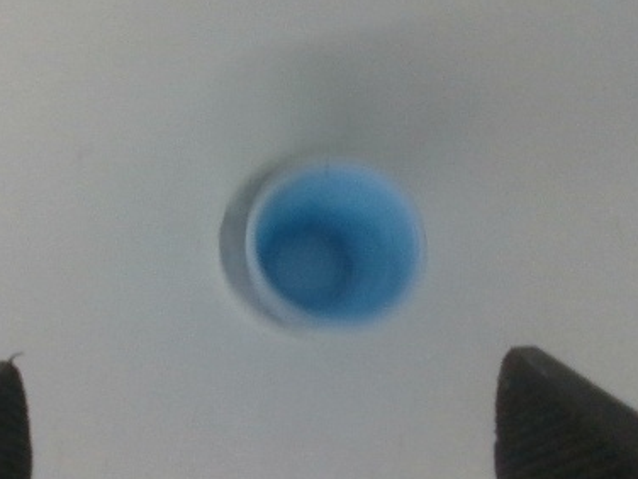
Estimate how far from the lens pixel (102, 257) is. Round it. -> It's about 0.38 metres away.
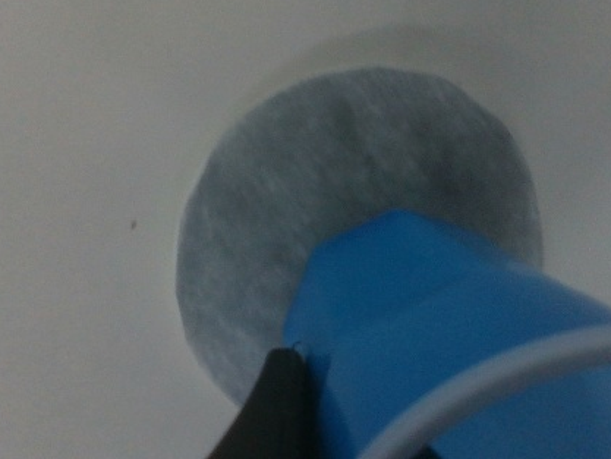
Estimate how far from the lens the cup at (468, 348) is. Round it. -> It's about 0.15 metres away.
